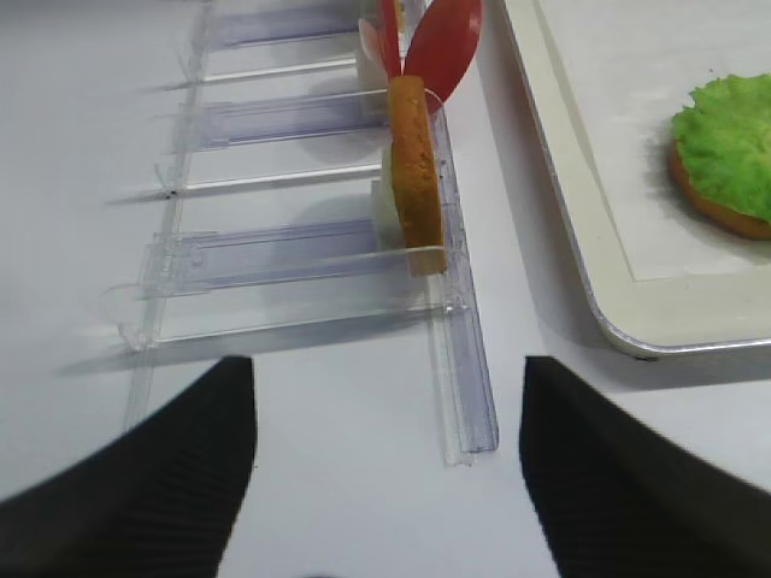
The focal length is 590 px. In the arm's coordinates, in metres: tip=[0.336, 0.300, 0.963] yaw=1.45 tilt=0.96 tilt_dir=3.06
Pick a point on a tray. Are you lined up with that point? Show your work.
Tray: at (578, 217)
Going straight down, the gripper lands at: (414, 540)
Offset right in the picture ≈ 0.100 m
Offset up in the picture ≈ 0.158 m
Picture right, in the arm's axes = (cos(yaw), sin(yaw)) = (cos(1.45), sin(1.45)) = (0.121, 0.993)
Picture up, in the arm's axes = (-sin(yaw), cos(yaw)) = (-0.993, 0.121)
Move = offset right · picture right + offset up · picture up = 0.100 · (0.121, 0.993) + 0.158 · (-0.993, 0.121) = (-0.145, 0.118) m
Target = tip + move = (0.336, 0.300) + (-0.145, 0.118) = (0.191, 0.418) m
Distance to move = √((-0.145)² + 0.118²) = 0.187 m
Lined up (within 0.02 m)? 0.187 ≥ 0.02, so no
